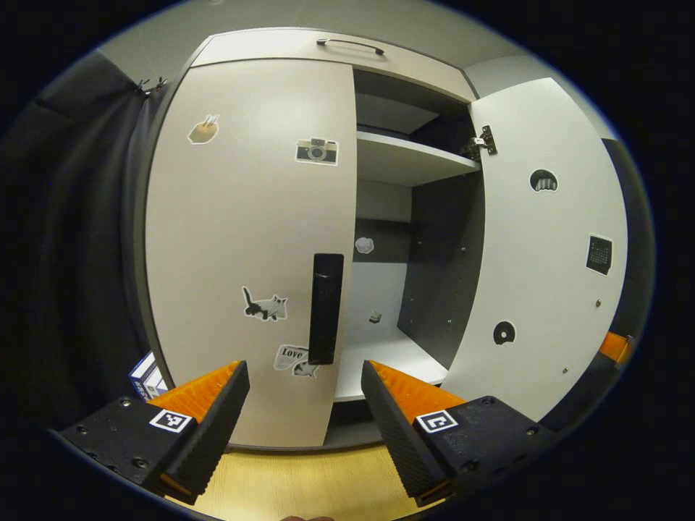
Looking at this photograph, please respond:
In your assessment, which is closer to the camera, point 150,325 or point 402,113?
point 150,325

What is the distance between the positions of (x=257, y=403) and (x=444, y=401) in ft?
1.003

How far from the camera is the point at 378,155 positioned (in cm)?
35.4

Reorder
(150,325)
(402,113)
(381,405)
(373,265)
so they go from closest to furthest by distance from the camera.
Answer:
(381,405) → (150,325) → (402,113) → (373,265)

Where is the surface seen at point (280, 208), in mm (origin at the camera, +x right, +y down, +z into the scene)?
(-70, -64, 234)

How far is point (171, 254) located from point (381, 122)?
0.556 metres

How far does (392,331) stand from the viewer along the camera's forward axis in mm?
600

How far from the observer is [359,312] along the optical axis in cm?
60.3

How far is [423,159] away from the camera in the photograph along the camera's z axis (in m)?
0.347

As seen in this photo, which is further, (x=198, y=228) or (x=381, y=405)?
(x=198, y=228)

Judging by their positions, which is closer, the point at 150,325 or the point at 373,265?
the point at 150,325

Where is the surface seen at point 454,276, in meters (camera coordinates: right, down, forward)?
(0.211, 0.035, 0.420)

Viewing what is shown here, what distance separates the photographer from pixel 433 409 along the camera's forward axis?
8.2 centimetres

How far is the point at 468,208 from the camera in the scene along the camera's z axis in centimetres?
37.7

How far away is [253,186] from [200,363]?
0.269 meters

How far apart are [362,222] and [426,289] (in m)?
0.237

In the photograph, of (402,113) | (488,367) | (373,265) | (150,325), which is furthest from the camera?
(373,265)

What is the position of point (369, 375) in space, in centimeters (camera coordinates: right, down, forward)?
(1.7, 8.4, 13.3)

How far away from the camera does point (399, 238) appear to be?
58.9 cm

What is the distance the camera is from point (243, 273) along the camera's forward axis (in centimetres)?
23.4

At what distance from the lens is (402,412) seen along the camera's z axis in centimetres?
8.1

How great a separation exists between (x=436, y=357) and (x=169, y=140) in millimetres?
627

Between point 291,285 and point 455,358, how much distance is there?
34.0cm
